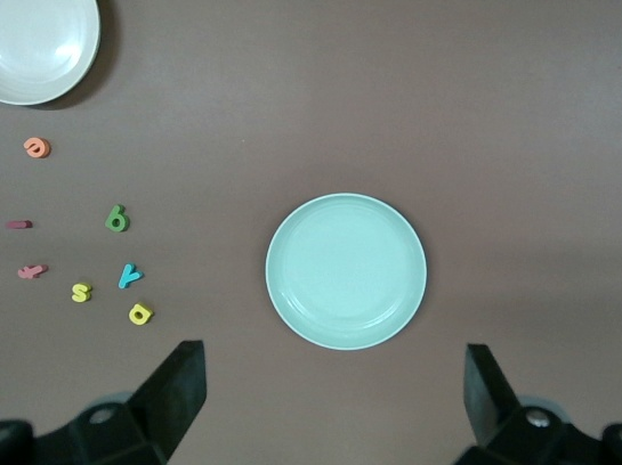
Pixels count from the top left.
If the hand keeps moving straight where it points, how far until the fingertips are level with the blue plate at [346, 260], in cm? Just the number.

39.1

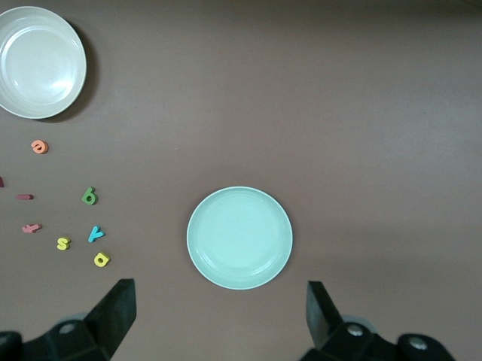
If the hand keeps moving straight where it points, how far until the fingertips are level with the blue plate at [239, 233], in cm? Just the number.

39.1

